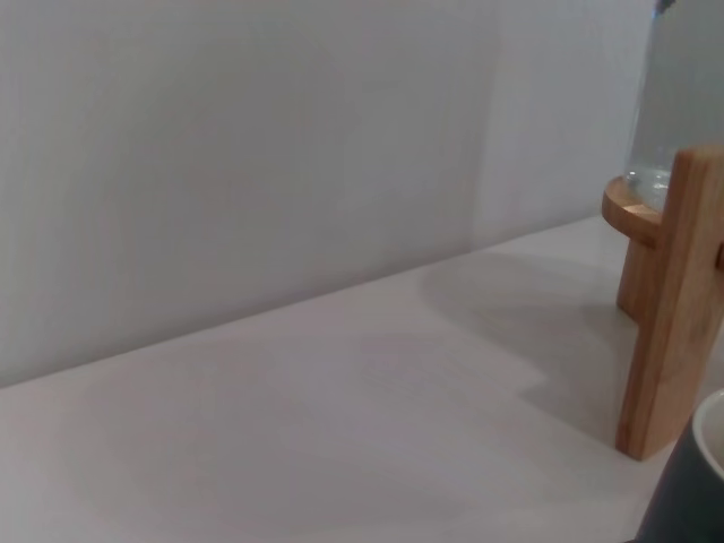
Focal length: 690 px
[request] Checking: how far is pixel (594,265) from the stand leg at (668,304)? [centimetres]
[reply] Roughly 27.9 centimetres
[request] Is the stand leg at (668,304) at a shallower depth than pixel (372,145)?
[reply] Yes
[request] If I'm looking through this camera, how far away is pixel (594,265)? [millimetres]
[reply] Roughly 560 millimetres
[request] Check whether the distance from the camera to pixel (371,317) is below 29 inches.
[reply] Yes
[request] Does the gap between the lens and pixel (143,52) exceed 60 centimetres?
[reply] No
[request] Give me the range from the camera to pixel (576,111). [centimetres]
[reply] Roughly 61.5 centimetres
